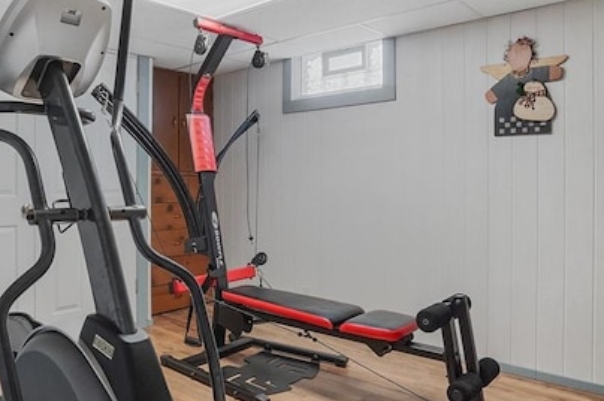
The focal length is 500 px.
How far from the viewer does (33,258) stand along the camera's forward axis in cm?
325

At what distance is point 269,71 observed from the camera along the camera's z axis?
14.3 feet

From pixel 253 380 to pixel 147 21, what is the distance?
90.7 inches

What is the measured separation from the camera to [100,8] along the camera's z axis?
1245 mm

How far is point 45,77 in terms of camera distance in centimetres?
129

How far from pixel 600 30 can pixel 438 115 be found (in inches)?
38.5

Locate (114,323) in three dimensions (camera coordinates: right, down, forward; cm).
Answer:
(-50, 33, 130)

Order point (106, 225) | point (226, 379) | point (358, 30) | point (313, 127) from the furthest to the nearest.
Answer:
point (313, 127)
point (358, 30)
point (226, 379)
point (106, 225)

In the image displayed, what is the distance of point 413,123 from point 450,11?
770mm

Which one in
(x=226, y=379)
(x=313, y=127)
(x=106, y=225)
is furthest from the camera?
(x=313, y=127)

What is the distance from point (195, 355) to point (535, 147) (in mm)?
2454

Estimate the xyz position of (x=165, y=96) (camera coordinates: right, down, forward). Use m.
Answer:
(-1.26, -0.95, 4.48)

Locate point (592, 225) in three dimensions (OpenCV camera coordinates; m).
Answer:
(1.58, 0.13, 2.88)

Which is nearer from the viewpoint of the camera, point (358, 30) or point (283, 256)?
point (358, 30)

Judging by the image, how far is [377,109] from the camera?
370cm

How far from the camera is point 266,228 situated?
4.46 metres

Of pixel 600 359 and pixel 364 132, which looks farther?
pixel 364 132

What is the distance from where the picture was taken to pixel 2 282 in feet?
10.2

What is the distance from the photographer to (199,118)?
3.26 meters

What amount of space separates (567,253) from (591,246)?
13 cm

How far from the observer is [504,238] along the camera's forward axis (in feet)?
10.4

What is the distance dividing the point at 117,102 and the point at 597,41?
2.60 m

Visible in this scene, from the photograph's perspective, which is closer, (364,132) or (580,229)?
(580,229)
